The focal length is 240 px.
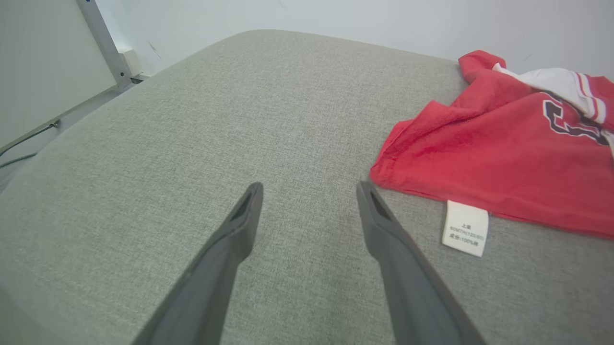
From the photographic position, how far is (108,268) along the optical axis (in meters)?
0.143

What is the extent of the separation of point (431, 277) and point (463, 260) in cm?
10.8

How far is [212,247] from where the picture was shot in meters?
0.073

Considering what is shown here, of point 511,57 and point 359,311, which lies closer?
point 359,311

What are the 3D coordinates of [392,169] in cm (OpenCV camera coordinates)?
(6.3, -0.9, 17.1)

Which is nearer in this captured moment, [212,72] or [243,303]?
[243,303]

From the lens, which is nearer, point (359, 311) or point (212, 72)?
point (359, 311)

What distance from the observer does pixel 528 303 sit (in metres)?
0.133

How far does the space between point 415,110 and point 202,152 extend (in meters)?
0.206

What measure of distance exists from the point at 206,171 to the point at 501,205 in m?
0.219

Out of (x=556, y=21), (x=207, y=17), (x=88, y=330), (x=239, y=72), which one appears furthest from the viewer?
(x=207, y=17)

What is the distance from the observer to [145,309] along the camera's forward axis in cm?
13.2

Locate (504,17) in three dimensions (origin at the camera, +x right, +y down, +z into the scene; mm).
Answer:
(416, -350, 463)

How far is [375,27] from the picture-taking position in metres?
0.546

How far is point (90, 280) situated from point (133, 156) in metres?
0.098

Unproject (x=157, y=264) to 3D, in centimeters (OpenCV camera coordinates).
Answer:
(-9.6, 5.3, 14.4)

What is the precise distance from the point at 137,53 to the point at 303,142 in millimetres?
926

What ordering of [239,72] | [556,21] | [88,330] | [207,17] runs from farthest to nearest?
[207,17]
[556,21]
[239,72]
[88,330]

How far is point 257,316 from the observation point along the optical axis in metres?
0.130

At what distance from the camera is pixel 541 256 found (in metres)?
0.148

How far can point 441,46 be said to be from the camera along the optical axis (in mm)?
532

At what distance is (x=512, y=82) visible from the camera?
21.7 cm

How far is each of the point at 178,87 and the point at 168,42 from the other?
651mm
